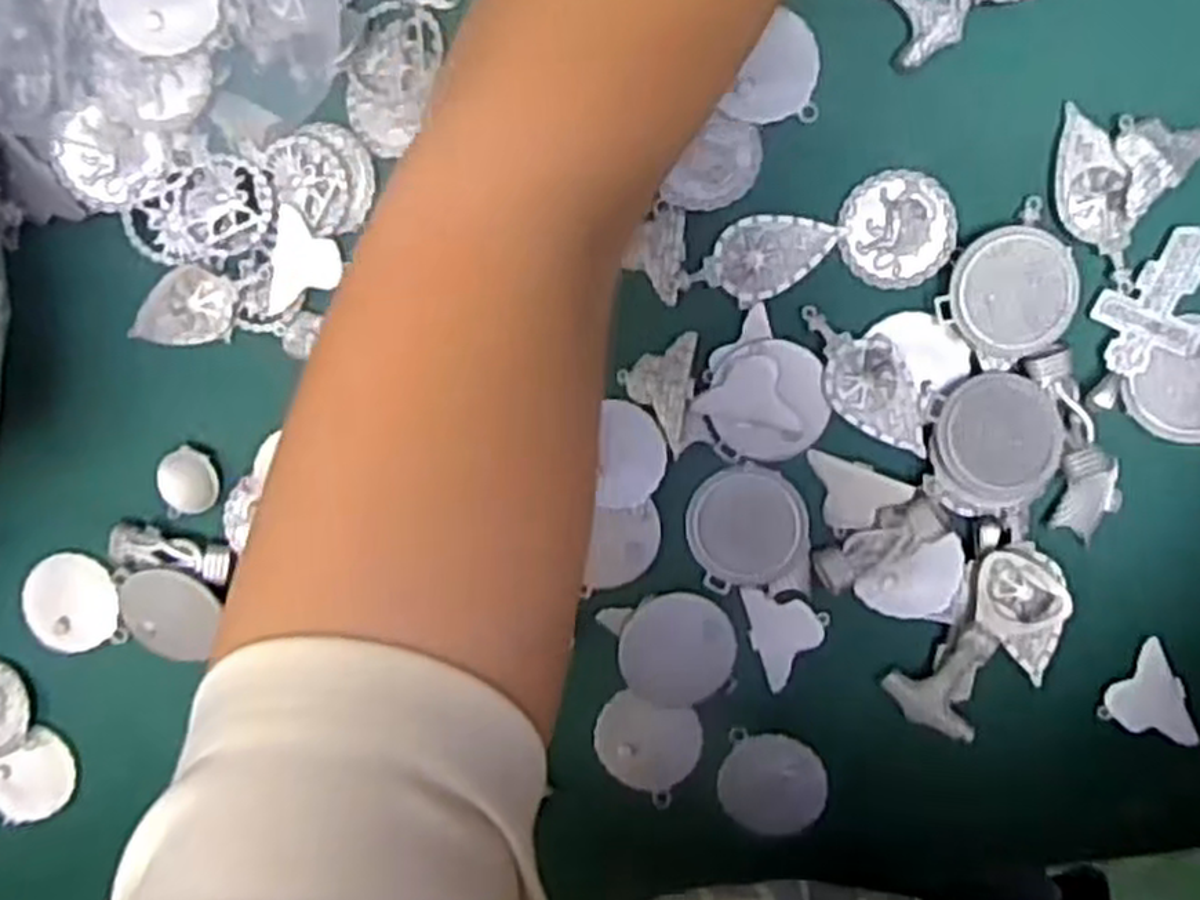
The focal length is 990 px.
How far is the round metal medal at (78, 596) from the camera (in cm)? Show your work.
Edges: (20, 602), (119, 602)
Actual size ≈ 3.8 cm
Apparent size = 119 − 20 = 99 px
Distance from the camera = focal length × actual size ÷ apparent size = 990 × 3.8 ÷ 99 = 38.0 cm
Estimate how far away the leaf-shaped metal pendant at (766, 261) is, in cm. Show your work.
Edges: (695, 276), (837, 229)
Actual size ≈ 5.0 cm
Apparent size = √((837 − 695)² + (276 − 229)²) = 150 px
Distance from the camera = focal length × actual size ÷ apparent size = 990 × 5.0 ÷ 150 = 33.0 cm
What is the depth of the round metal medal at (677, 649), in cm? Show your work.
Edges: (618, 649), (737, 649)
Actual size ≈ 4.2 cm
Apparent size = 737 − 618 = 119 px
Distance from the camera = focal length × actual size ÷ apparent size = 990 × 4.2 ÷ 119 = 34.9 cm
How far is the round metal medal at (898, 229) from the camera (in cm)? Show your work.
Edges: (900, 168), (899, 290)
Actual size ≈ 4.0 cm
Apparent size = √((900 − 899)² + (290 − 168)²) = 122 px
Distance from the camera = focal length × actual size ÷ apparent size = 990 × 4.0 ÷ 122 = 32.5 cm
